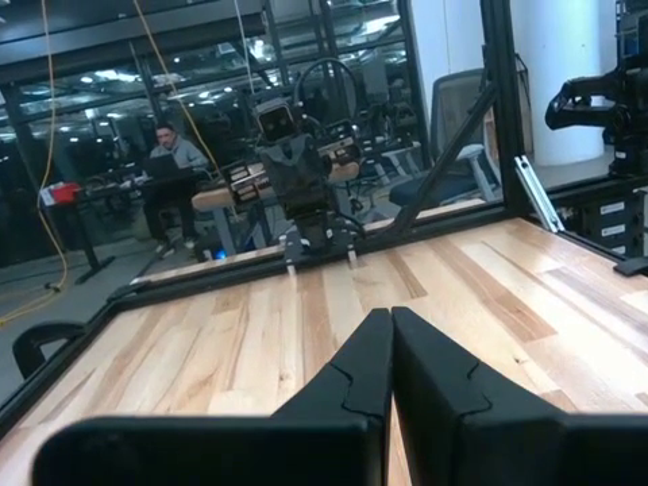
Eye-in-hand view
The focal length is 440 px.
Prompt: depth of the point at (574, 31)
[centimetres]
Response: approx. 341.0 cm

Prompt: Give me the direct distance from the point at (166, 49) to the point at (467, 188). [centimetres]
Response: approx. 328.9 cm

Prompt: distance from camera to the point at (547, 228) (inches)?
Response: approx. 26.7 in

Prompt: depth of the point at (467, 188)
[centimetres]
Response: approx. 227.2 cm

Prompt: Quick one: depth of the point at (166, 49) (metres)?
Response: approx. 4.169 m

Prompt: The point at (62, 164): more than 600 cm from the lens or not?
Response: no

